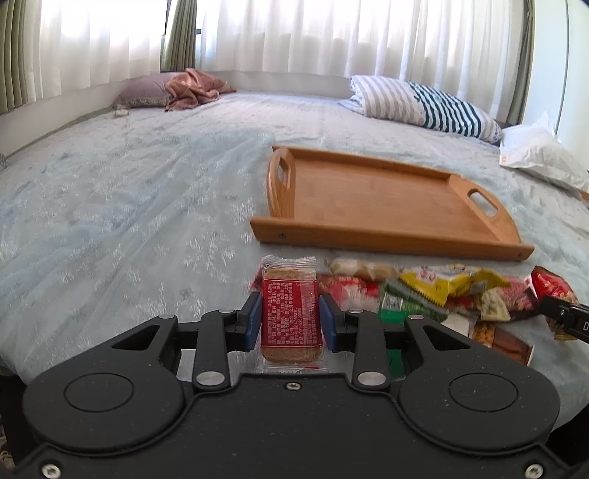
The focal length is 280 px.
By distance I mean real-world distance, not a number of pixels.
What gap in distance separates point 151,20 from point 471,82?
1960 mm

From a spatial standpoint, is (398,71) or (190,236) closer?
(190,236)

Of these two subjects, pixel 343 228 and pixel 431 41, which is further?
pixel 431 41

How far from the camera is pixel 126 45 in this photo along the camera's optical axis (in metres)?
0.878

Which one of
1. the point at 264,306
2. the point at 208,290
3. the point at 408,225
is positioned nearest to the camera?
the point at 264,306

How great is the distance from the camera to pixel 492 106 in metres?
1.388

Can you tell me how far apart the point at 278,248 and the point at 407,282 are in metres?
0.123

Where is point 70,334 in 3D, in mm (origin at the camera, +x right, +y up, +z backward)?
(-163, -74, -140)

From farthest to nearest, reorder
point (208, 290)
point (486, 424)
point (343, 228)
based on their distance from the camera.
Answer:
1. point (343, 228)
2. point (208, 290)
3. point (486, 424)

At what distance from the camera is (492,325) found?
17.9 cm

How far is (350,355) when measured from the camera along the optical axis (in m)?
0.164

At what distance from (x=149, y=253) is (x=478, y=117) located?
159.1 centimetres

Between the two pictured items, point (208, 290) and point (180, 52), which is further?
point (180, 52)

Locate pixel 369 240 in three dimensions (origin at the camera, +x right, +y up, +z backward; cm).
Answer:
(7.4, -0.7, -26.3)

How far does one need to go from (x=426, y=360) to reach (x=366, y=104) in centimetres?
122.3

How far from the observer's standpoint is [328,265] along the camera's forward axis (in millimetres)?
225

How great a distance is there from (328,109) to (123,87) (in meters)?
1.010

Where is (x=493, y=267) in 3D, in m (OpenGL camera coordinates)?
(0.240, -0.042, -0.265)

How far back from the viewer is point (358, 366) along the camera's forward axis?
0.066 metres

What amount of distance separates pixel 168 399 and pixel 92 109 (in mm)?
1333

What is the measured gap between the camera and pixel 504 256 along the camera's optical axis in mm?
274

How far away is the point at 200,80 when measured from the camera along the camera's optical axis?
118.9cm

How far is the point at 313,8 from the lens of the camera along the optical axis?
1.244 metres
